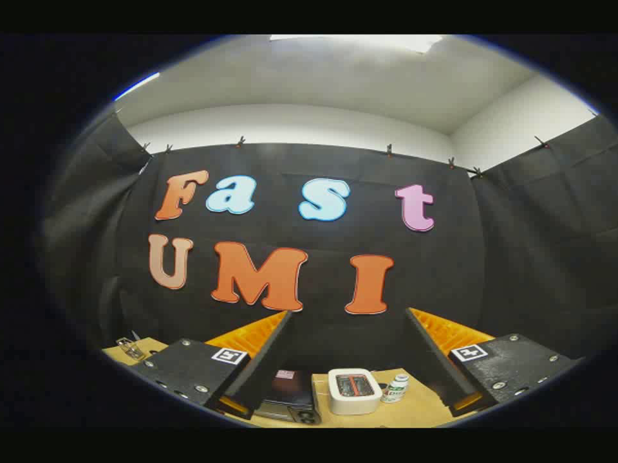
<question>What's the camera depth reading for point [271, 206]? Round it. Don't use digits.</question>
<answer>Ninety centimetres</answer>
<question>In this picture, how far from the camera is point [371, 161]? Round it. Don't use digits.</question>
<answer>Ninety-six centimetres</answer>
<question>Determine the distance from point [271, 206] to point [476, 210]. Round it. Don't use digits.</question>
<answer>One hundred eight centimetres</answer>
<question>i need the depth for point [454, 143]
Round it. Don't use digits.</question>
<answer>One hundred fifty-five centimetres</answer>
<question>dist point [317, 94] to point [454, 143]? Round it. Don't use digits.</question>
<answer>One hundred forty-three centimetres</answer>
